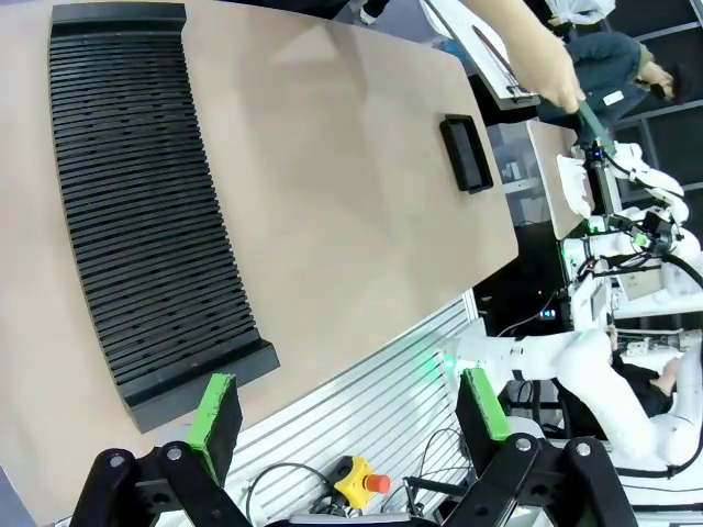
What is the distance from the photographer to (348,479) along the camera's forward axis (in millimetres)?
675

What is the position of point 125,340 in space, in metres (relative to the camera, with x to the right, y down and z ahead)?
(-0.226, 0.072, 0.353)

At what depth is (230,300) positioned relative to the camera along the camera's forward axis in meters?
0.442

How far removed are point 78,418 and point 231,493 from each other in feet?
1.112

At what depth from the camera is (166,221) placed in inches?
15.76

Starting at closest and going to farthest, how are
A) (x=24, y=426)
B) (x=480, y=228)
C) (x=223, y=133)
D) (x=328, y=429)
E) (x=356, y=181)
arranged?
(x=24, y=426), (x=223, y=133), (x=356, y=181), (x=328, y=429), (x=480, y=228)

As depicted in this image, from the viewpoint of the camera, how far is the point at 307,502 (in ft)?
2.172

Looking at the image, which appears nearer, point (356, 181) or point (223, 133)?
point (223, 133)

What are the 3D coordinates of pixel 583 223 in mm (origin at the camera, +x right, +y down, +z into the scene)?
(1491, -295, 2243)

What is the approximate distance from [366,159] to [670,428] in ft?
3.037

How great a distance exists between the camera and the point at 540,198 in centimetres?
184.5

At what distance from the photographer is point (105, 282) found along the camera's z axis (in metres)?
0.347

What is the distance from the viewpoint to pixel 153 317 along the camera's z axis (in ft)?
1.236

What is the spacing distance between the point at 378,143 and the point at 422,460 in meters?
0.749

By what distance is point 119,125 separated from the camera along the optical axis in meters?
0.367

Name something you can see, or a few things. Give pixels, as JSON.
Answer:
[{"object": "PCB", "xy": [592, 120]}]

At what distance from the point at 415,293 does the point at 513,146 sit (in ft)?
5.325

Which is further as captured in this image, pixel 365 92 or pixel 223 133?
pixel 365 92
